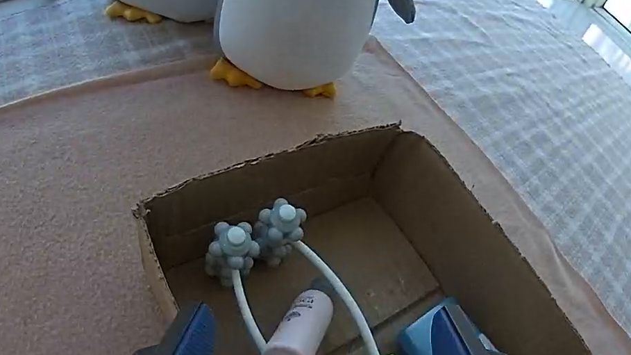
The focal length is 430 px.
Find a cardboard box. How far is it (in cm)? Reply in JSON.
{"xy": [396, 221], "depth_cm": 28.2}
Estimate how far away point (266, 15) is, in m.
0.272
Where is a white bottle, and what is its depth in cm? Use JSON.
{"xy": [291, 350], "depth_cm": 16.4}
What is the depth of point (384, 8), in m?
0.507
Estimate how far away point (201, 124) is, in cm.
29.3
